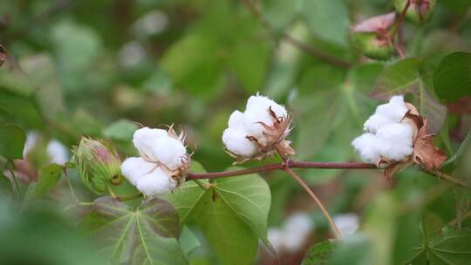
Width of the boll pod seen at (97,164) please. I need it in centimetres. 3
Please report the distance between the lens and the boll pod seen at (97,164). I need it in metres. 0.69
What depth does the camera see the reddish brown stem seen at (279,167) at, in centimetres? 70
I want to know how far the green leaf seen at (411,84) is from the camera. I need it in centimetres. 77
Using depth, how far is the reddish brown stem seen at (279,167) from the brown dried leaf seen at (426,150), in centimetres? 10
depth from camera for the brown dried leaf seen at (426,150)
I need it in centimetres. 68
